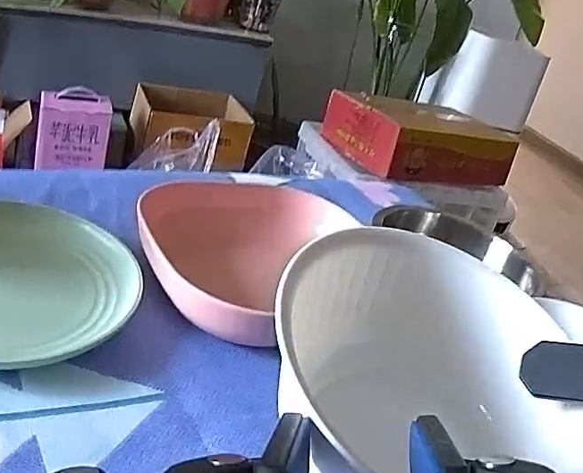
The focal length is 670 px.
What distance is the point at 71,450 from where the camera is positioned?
209mm

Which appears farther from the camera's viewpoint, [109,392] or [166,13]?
[166,13]

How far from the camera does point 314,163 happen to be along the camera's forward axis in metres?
1.187

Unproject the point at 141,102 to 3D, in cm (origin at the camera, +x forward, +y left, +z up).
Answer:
(135.9, 31.4, 27.9)

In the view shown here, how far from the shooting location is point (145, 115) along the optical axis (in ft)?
4.315

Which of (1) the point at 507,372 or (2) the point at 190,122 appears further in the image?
(2) the point at 190,122

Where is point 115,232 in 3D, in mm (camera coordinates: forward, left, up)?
(341, 91, 2)

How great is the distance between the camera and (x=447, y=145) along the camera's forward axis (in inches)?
48.45

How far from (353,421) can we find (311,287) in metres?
0.037

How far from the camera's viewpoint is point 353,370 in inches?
6.89

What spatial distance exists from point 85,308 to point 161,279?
0.035 metres

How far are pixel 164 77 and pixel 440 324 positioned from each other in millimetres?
1335

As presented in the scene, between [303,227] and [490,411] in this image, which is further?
[303,227]

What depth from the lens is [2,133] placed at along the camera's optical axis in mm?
1216

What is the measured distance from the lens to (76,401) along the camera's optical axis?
0.755 feet

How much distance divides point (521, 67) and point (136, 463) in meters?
1.674

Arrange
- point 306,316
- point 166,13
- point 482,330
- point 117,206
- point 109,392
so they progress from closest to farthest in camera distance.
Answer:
point 306,316
point 482,330
point 109,392
point 117,206
point 166,13

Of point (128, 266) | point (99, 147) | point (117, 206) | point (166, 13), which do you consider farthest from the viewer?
point (166, 13)

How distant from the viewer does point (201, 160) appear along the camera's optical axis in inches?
50.88

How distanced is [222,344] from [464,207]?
43.28 inches

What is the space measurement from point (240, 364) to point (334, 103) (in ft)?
3.572

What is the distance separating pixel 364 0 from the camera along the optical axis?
164.5cm

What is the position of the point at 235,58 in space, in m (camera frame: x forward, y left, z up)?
(1.460, 0.128, 0.396)
